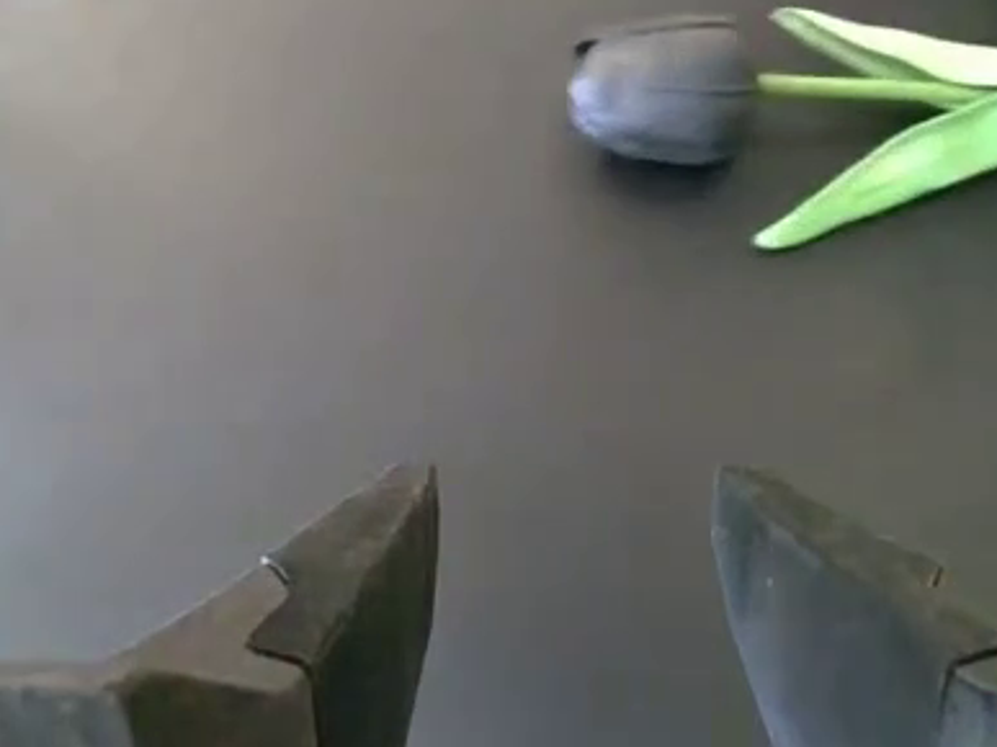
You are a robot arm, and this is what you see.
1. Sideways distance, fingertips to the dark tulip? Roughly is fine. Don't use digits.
one inch right
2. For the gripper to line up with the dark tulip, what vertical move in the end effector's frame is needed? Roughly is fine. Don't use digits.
two inches up
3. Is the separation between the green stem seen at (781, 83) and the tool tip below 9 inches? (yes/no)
yes
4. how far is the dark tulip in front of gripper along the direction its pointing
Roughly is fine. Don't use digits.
four inches
